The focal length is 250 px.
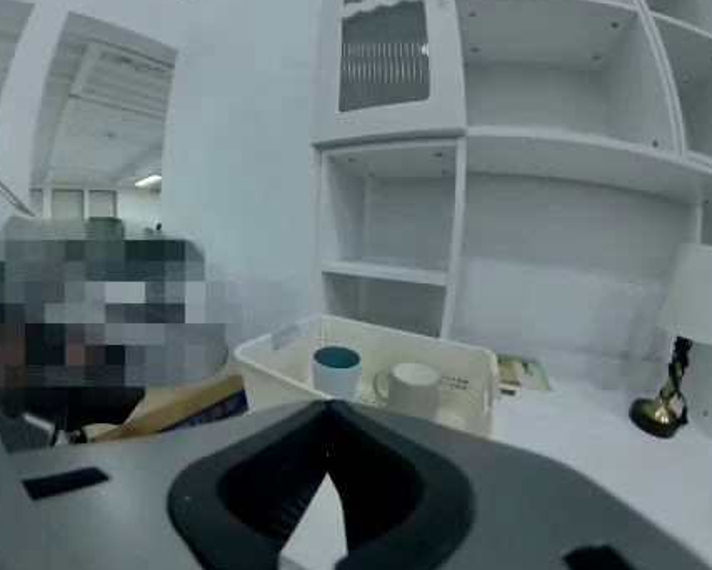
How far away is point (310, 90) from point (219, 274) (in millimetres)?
858

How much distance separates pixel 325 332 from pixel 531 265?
1.736 feet

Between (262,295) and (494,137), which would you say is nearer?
(494,137)

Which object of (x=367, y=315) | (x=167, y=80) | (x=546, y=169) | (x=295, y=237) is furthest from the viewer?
(x=167, y=80)

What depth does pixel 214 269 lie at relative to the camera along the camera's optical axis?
3.537 ft

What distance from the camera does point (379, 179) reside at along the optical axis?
2.217ft

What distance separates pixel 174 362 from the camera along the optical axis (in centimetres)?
10.6

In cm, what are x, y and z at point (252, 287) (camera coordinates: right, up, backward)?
(-42.4, -1.1, -98.1)

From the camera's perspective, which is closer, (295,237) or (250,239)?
(295,237)

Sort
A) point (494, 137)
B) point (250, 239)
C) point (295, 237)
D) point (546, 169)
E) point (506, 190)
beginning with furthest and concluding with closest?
point (250, 239) → point (295, 237) → point (506, 190) → point (546, 169) → point (494, 137)

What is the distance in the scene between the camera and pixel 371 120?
0.42 meters

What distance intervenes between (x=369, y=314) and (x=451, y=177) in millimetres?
447

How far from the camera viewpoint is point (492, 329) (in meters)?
0.63

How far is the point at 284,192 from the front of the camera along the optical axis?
84.4 centimetres

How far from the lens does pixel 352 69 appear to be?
41.1 centimetres

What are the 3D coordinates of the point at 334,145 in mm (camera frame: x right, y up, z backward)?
(-41, 282, -468)

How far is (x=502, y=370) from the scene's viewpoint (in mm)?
528

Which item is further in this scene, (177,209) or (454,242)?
(177,209)

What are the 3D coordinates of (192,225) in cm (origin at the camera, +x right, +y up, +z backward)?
(-83.3, 30.4, -111.8)

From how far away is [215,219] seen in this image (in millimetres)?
1028

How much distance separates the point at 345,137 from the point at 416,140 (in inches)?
5.22

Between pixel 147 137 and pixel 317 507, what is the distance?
4.56 metres

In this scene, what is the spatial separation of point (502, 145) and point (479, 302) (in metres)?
0.39
